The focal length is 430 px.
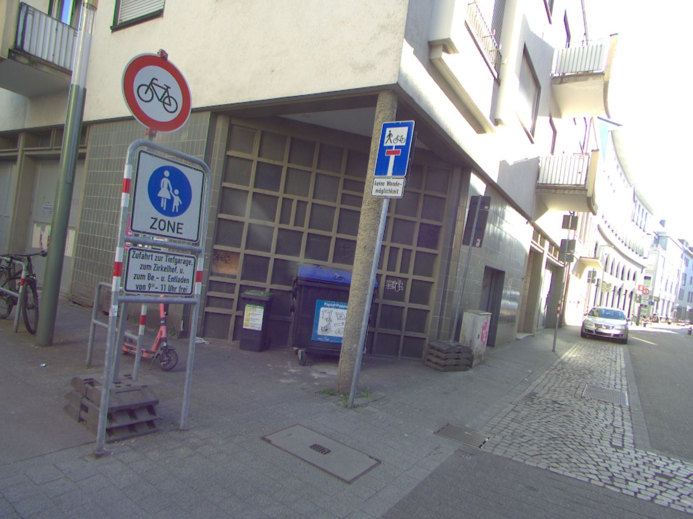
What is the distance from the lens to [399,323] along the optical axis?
7.76 meters

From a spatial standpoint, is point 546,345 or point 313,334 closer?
point 313,334

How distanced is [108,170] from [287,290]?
4.51 meters

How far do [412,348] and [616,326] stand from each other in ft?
47.0

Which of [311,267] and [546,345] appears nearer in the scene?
[311,267]

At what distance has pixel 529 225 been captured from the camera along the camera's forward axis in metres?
12.6

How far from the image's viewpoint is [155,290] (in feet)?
10.5

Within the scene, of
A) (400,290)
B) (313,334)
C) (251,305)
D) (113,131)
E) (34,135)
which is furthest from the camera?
(34,135)

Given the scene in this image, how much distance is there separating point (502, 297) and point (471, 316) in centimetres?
337

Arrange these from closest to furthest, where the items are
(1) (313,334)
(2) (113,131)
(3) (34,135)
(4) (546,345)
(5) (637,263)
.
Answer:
(1) (313,334) < (2) (113,131) < (3) (34,135) < (4) (546,345) < (5) (637,263)

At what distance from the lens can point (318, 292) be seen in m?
6.25

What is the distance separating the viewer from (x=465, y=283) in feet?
24.7

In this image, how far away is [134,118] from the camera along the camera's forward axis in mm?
3414

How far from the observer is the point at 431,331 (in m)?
7.82

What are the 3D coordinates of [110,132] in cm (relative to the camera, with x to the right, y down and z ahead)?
(-472, -245, 865)

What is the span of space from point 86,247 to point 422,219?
22.4ft

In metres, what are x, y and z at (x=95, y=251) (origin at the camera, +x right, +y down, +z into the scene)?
(-5.01, -0.15, 8.59)

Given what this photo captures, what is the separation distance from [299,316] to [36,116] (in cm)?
892

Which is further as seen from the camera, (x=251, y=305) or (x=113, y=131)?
(x=113, y=131)

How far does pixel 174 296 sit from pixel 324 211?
4385mm

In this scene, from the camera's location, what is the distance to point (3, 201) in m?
12.5

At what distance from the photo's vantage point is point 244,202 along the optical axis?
7196mm

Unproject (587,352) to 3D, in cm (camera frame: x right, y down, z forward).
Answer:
(768, 284, 1345)
